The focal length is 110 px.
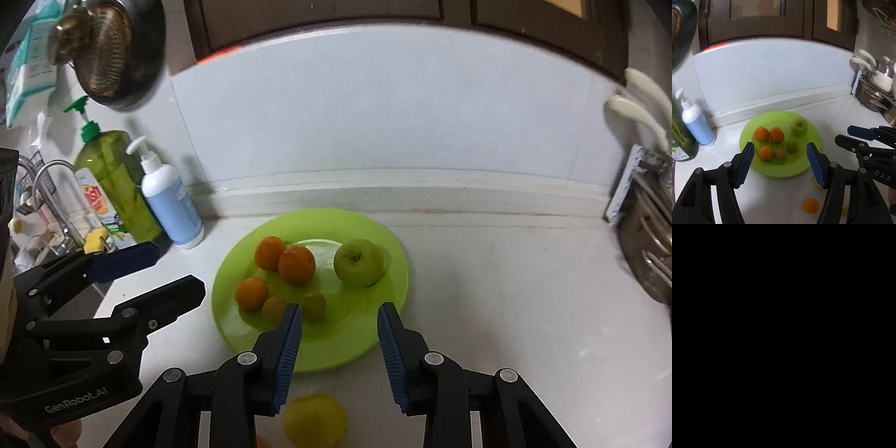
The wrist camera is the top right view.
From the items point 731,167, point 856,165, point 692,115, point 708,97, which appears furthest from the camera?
point 708,97

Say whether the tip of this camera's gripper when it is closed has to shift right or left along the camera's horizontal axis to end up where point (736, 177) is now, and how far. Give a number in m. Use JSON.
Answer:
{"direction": "left", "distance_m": 0.030}

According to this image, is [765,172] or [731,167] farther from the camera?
[765,172]

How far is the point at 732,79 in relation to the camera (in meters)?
0.266

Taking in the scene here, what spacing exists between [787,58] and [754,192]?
1.219 feet

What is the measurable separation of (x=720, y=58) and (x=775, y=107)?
0.818 ft

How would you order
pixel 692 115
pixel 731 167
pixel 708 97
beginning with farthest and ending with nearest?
pixel 708 97 > pixel 692 115 > pixel 731 167

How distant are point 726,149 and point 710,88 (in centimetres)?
18.3

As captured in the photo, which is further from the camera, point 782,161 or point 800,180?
point 782,161

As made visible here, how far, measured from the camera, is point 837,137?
0.143 meters

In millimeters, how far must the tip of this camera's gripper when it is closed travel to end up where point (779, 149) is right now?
147

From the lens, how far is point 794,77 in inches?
14.03

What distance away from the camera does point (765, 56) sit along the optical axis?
0.270m

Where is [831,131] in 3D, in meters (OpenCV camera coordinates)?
(0.161, 0.064, 0.326)

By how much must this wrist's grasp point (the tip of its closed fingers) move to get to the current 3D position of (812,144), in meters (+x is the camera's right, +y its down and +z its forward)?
(0.035, -0.006, -0.021)

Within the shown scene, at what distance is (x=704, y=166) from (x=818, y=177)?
0.292m

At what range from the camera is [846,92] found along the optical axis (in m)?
0.530

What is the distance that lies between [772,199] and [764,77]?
1.068 feet

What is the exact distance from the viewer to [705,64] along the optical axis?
200 millimetres

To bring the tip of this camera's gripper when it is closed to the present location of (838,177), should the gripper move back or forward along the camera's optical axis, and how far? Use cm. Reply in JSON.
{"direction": "back", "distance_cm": 7.1}

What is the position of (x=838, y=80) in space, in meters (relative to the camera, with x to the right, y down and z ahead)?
(0.271, -0.162, 0.464)

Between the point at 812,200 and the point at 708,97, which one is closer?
the point at 812,200

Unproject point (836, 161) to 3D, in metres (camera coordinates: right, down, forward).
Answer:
(0.145, 0.133, 0.240)

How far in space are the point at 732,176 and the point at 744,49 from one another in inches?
11.05

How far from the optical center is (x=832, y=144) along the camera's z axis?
284mm

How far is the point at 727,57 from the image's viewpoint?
22.3 centimetres

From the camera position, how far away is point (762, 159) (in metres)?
0.225
